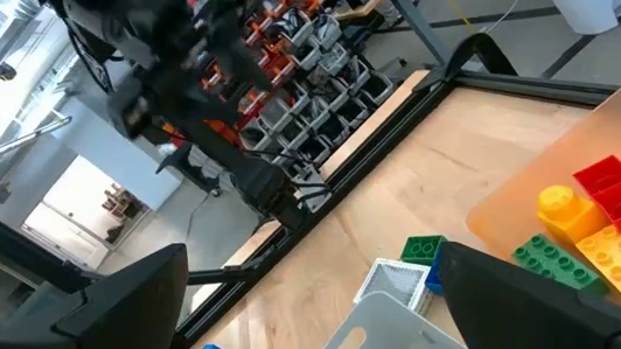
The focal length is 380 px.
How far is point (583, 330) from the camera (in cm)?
6.0
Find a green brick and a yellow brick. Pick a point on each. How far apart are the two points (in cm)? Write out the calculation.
Green brick: pixel (538, 256), depth ~ 32.0 cm
Yellow brick: pixel (572, 218), depth ~ 29.9 cm
Gap across the image ~ 3.6 cm
Depth gap = 32.0 - 29.9 = 2.1 cm
Straight-line distance = sqrt(gap across the image**2 + depth gap**2) = sqrt(3.6**2 + 2.1**2) = 4.2 cm
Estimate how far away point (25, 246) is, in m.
0.650
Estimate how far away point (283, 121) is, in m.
2.226
